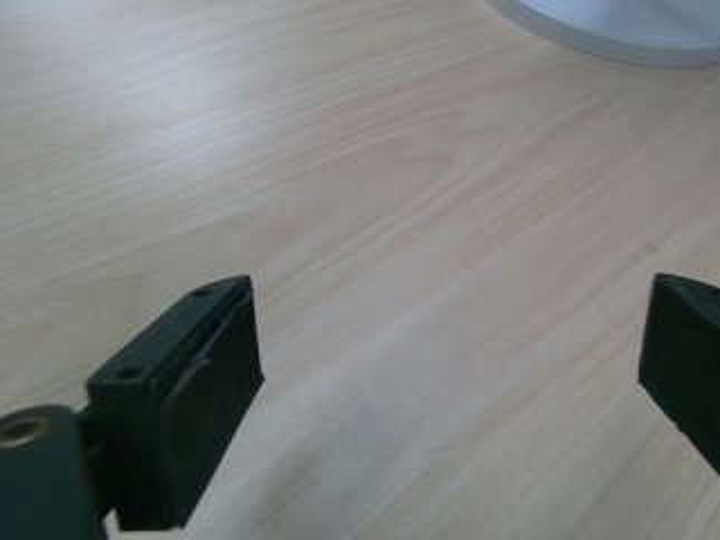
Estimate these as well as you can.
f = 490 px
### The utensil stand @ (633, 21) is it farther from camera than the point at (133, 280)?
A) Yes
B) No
A

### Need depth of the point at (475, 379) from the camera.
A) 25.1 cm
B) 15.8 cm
B

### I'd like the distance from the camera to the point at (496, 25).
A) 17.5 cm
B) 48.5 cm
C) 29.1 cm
C

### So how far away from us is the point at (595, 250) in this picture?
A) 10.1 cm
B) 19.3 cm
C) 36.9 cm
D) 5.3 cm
B

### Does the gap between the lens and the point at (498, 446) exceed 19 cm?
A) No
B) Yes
A

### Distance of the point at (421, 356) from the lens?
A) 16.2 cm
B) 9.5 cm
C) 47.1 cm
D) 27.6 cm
A

